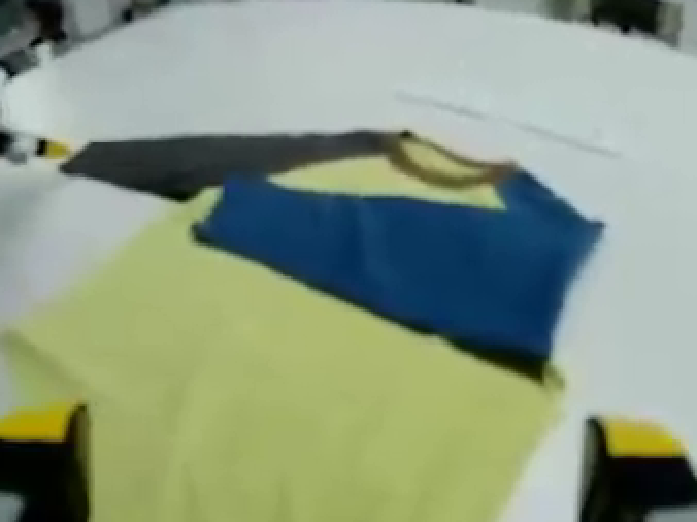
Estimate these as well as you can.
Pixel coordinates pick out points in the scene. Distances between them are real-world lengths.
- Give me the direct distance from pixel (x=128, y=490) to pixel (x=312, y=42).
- 81.9 cm
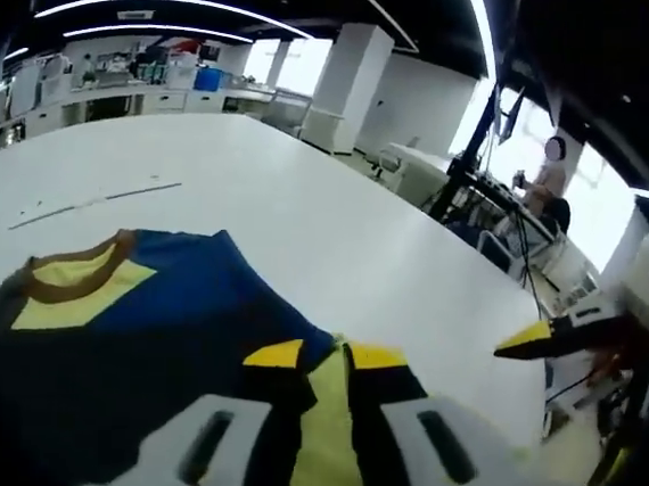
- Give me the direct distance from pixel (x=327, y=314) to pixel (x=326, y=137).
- 388.7 cm
